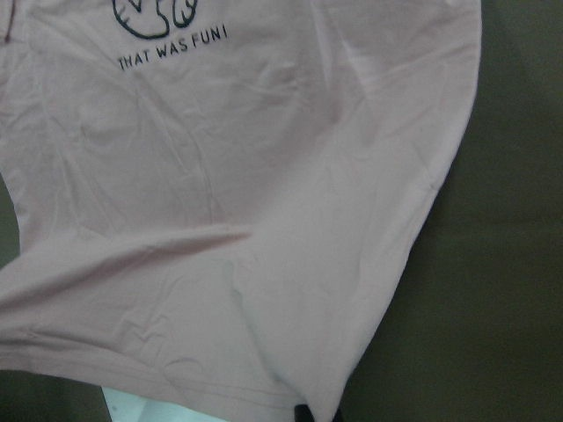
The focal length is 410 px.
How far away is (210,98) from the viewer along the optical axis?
0.345 metres

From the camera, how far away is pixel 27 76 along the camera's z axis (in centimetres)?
42.2

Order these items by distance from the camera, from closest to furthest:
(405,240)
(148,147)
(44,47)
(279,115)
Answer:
(405,240) < (279,115) < (148,147) < (44,47)

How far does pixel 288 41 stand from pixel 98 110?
20.3cm

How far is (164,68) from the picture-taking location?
36.2cm

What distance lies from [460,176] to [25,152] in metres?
0.425

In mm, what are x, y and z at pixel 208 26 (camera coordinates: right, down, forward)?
(-62, -153, 340)

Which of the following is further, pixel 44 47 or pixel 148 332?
pixel 44 47

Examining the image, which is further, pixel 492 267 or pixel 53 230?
pixel 53 230

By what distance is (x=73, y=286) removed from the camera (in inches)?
14.70

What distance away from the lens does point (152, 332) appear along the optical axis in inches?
13.19

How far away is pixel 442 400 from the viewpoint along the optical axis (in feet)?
1.036

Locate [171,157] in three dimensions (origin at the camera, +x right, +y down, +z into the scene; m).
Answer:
(-0.101, -0.047, 0.367)

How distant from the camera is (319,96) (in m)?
0.315

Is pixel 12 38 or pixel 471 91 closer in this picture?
pixel 471 91

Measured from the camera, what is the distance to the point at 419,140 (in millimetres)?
283

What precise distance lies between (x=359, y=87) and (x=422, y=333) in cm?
19.4

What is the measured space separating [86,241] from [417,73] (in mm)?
332

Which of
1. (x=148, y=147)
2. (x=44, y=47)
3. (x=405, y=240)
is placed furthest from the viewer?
(x=44, y=47)

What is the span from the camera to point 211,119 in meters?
0.346

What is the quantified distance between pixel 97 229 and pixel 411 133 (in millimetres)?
303

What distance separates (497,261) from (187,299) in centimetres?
23.9

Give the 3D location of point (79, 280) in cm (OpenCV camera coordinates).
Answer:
(-18.5, 6.4, 37.1)
